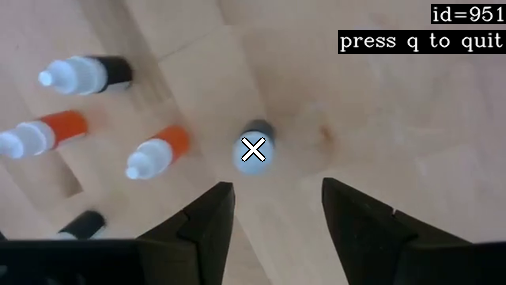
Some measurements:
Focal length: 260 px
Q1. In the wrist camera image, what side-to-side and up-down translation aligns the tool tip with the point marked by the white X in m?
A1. 0.011 m to the left; 0.014 m up.

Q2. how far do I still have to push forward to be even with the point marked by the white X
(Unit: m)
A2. 0.008 m.

